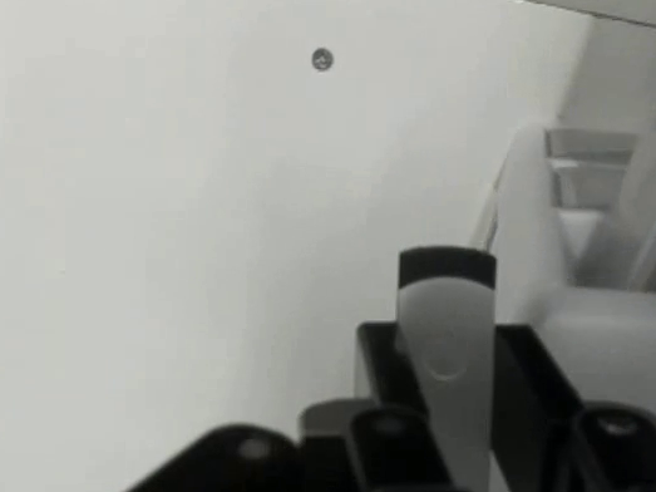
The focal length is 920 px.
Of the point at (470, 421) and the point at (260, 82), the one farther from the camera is the point at (260, 82).
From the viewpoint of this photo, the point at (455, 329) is 158 mm away.
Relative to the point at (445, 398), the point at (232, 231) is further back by 209 mm.
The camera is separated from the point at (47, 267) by 384 mm.
